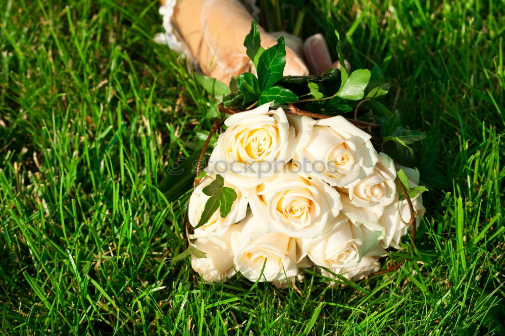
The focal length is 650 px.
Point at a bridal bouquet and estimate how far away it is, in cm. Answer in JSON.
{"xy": [303, 175], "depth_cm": 55.6}
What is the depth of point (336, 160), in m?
0.540
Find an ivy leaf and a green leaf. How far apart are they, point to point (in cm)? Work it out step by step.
Ivy leaf: pixel (217, 200), depth ~ 56.7 cm
Green leaf: pixel (341, 59), depth ~ 58.9 cm
Difference in the image plane ~ 16.8 cm
Depth difference = 58.9 - 56.7 = 2.2 cm
Straight-line distance = sqrt(difference in the image plane**2 + depth difference**2) = sqrt(16.8**2 + 2.2**2) = 16.9 cm
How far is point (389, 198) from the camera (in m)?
0.572
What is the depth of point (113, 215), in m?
0.677
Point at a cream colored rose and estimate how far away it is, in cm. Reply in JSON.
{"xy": [253, 147], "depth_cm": 54.4}
